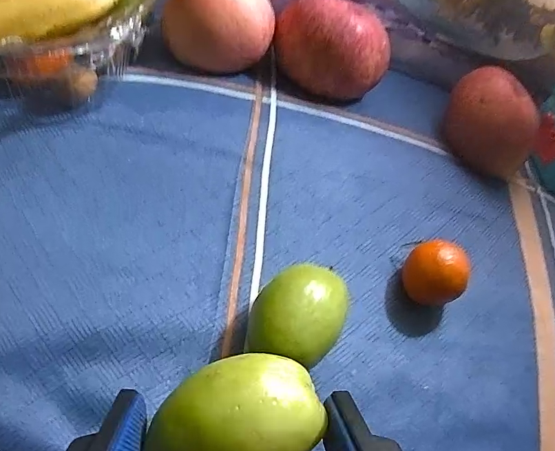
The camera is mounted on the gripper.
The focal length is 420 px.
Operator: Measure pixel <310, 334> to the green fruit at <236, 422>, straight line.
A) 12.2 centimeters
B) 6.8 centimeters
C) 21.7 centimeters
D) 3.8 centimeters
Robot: B) 6.8 centimeters
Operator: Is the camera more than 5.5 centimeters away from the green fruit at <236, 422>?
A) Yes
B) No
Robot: A) Yes
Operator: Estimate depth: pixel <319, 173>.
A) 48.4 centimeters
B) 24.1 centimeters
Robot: B) 24.1 centimeters
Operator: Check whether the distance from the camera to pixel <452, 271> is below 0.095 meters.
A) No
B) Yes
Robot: A) No
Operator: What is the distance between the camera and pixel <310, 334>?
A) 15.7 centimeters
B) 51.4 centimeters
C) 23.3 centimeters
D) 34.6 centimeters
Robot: A) 15.7 centimeters
